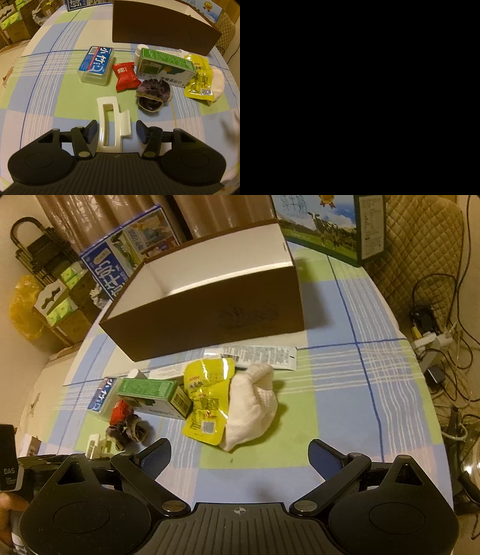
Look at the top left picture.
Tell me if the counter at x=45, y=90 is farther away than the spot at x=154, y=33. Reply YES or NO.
NO

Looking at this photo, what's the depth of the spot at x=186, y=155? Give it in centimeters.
5.1 centimeters.

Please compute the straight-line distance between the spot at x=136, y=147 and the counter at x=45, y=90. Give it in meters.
About 0.207 meters, straight-line.

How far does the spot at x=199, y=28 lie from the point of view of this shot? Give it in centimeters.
Depth: 20.0 centimeters.

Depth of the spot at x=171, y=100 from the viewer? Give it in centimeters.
20.6 centimeters, roughly.

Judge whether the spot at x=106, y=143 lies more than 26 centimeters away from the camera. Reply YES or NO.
NO

